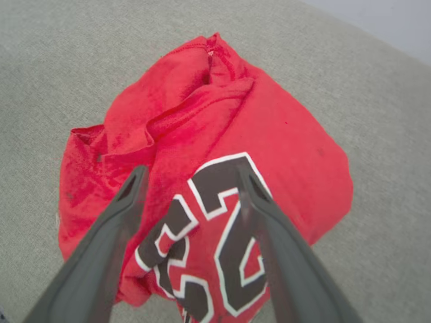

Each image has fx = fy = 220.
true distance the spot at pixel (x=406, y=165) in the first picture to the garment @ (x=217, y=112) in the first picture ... 190 millimetres
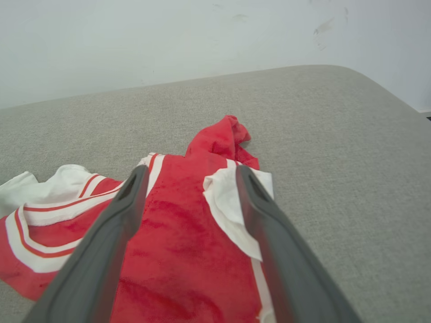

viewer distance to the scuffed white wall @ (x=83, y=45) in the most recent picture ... 495 millimetres
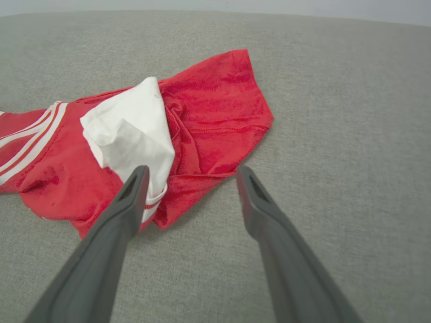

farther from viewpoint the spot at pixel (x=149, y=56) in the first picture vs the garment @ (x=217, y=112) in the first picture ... the spot at pixel (x=149, y=56) in the first picture
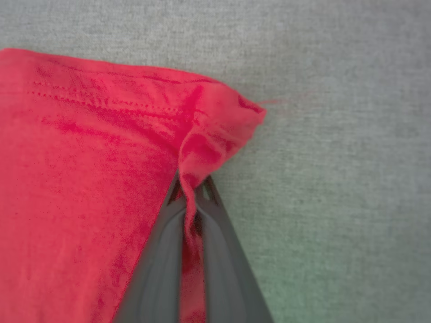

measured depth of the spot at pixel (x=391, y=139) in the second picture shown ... 276 millimetres
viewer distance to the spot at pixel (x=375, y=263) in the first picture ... 182 millimetres
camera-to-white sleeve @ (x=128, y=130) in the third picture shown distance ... 140 millimetres
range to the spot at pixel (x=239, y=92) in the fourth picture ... 104 millimetres
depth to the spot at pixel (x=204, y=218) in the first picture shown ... 109 millimetres
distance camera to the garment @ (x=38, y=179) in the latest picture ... 95 millimetres
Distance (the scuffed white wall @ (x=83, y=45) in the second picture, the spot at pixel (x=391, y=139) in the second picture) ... 632 millimetres
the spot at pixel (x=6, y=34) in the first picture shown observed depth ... 232 millimetres
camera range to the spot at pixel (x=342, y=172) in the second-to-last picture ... 209 millimetres
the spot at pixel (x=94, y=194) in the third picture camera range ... 161 millimetres
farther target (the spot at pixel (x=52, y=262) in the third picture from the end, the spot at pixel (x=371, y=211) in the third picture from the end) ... the spot at pixel (x=371, y=211) in the third picture from the end
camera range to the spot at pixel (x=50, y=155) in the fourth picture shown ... 96 millimetres
